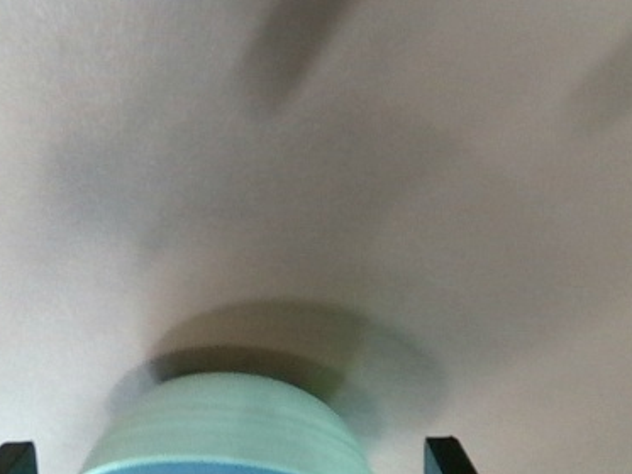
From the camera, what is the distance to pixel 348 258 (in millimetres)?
233

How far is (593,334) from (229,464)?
145 millimetres

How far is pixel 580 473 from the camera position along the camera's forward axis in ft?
1.13

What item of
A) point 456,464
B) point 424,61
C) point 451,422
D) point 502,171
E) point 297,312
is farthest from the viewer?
point 451,422

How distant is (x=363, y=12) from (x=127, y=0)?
6.0 cm

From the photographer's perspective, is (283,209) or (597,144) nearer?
(597,144)

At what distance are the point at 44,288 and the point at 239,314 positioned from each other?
0.255 feet

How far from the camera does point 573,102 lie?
0.18m

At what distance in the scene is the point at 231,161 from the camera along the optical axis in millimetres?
202

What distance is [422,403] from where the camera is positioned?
0.996 feet

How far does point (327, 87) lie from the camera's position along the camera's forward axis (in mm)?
181

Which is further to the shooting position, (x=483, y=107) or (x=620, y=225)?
(x=620, y=225)

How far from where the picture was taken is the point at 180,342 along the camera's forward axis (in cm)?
27.7

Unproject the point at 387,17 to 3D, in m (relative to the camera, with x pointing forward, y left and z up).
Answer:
(0.165, -0.018, 0.056)

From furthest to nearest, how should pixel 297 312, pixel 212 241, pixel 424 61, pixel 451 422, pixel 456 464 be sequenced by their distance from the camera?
pixel 451 422, pixel 297 312, pixel 212 241, pixel 424 61, pixel 456 464

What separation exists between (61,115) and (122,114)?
0.02 m

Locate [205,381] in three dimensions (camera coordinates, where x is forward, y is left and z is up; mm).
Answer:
(272, 46, -60)

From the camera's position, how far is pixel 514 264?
0.23 m

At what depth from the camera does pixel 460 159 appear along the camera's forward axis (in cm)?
19.8

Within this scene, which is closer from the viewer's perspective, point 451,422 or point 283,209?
point 283,209

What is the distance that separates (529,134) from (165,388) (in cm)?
17.5

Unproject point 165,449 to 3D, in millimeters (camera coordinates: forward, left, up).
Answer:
(238, 55, -77)
